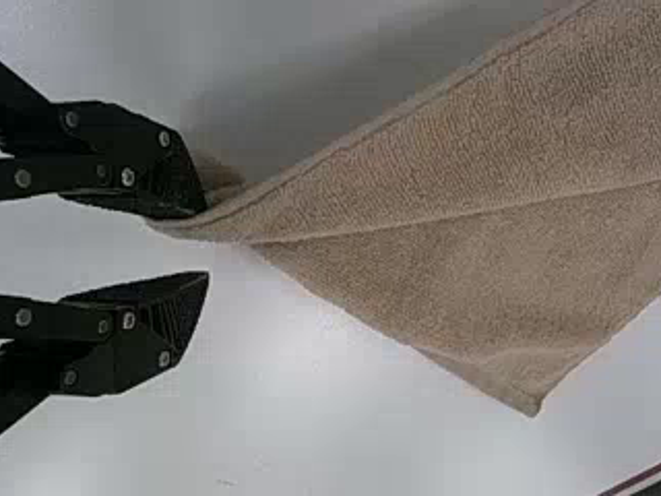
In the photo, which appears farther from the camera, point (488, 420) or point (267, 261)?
point (488, 420)

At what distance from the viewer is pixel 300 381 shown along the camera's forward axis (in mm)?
297

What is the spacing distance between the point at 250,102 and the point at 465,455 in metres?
0.334

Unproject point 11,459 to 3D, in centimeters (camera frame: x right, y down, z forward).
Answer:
(-20.3, 13.5, 29.8)

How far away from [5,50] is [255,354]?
0.628 ft

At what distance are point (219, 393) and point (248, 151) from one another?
163 mm

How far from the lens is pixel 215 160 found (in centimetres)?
21.3

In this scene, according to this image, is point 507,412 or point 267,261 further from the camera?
point 507,412

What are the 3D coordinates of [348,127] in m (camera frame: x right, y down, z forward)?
(0.008, -0.057, 0.211)

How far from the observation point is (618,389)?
1.165 ft

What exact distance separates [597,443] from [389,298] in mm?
298

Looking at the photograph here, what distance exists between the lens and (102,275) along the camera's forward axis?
0.242m

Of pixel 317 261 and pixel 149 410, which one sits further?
pixel 149 410

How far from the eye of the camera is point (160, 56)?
0.189 m

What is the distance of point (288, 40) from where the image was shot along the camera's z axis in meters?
0.190

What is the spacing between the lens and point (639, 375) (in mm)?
349

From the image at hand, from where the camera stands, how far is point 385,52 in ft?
0.645
